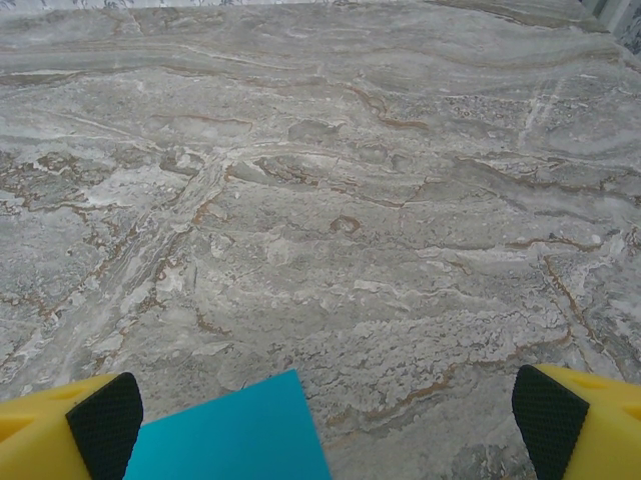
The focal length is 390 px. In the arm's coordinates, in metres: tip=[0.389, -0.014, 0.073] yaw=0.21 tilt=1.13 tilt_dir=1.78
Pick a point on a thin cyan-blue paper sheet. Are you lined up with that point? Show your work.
Thin cyan-blue paper sheet: pixel (252, 434)
Going straight down, the gripper lands at: (327, 443)
Error right in the picture ≈ -0.027 m
Error up in the picture ≈ 0.003 m
Picture right, in the arm's axes = (cos(yaw), sin(yaw)) = (cos(0.21), sin(0.21)) = (0.978, 0.208)
Picture up, in the arm's axes = (-sin(yaw), cos(yaw)) = (-0.208, 0.978)
Move = error right · picture right + error up · picture up = -0.027 · (0.978, 0.208) + 0.003 · (-0.208, 0.978) = (-0.027, -0.003) m
Goal = tip + move = (0.389, -0.014) + (-0.027, -0.003) = (0.362, -0.017) m
Length of the move = √((-0.027)² + (-0.003)²) = 0.027 m
Lined up (within 0.02 m)? 0.027 ≥ 0.02, so no
